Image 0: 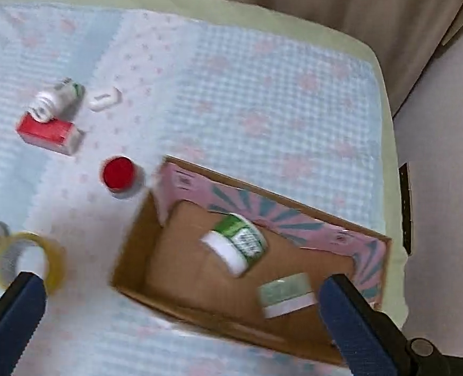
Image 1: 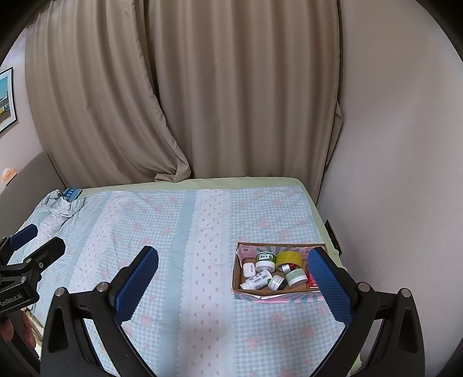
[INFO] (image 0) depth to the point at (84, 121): 49.4 centimeters
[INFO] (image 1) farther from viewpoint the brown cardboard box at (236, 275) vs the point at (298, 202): the point at (298, 202)
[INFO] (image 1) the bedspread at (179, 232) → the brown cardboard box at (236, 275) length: 33.7 centimeters
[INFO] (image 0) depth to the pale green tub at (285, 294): 37.1 centimeters
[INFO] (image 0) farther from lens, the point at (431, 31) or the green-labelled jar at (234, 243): the point at (431, 31)
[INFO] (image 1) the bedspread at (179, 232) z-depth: 72.7 centimeters
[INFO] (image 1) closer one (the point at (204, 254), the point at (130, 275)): the point at (130, 275)
